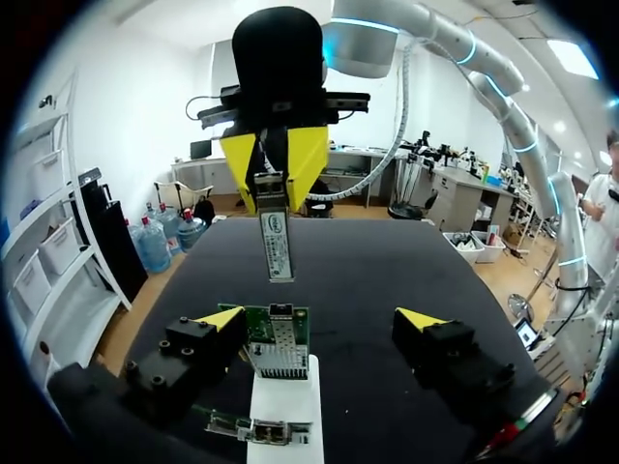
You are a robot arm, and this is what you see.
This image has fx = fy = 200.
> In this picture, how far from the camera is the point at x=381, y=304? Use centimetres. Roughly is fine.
32 cm
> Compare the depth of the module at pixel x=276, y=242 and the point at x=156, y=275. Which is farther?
the point at x=156, y=275
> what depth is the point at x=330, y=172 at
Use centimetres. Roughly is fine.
249 cm
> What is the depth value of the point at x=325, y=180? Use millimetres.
2715 mm
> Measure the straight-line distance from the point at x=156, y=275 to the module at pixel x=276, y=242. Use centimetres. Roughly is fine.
182 cm
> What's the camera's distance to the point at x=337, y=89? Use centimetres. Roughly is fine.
217 cm
